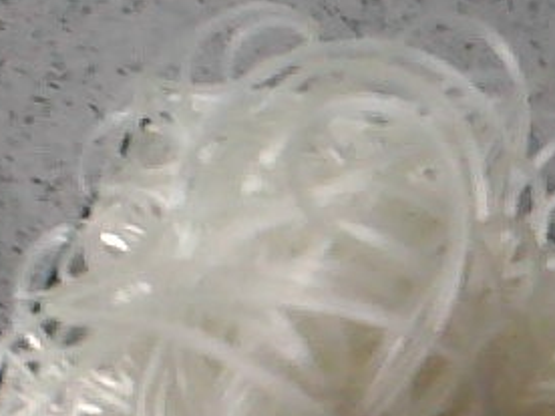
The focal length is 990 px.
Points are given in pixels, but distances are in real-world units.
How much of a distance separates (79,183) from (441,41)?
0.331 ft

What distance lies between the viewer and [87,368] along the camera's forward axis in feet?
0.468

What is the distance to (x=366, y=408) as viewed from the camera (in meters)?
0.113

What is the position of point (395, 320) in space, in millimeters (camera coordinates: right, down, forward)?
(14, 14, 119)

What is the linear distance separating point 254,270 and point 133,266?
2.6 cm

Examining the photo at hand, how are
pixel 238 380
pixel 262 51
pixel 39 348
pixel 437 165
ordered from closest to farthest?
pixel 238 380 < pixel 437 165 < pixel 39 348 < pixel 262 51

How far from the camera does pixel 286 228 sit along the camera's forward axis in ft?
0.425

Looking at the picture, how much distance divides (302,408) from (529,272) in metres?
0.046

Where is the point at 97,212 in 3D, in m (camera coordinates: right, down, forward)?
(-0.034, 0.001, 0.187)

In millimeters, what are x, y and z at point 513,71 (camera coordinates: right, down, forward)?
(61, -35, 259)

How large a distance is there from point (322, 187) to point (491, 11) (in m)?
0.152

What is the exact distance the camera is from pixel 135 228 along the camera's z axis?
0.567 ft

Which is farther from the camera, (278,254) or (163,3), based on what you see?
(163,3)

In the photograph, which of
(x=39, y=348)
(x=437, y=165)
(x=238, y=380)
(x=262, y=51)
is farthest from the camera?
(x=262, y=51)

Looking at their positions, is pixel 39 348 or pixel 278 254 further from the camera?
pixel 39 348

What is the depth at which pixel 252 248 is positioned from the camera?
13.0 cm

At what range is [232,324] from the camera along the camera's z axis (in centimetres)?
12.2

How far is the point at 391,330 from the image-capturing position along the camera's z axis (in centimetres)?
11.9

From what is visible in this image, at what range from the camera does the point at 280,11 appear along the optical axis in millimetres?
262

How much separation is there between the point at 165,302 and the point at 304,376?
0.089 feet

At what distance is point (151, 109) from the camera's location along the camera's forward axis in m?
0.249

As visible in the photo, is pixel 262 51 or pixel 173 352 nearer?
pixel 173 352

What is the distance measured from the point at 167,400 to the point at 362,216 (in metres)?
0.035
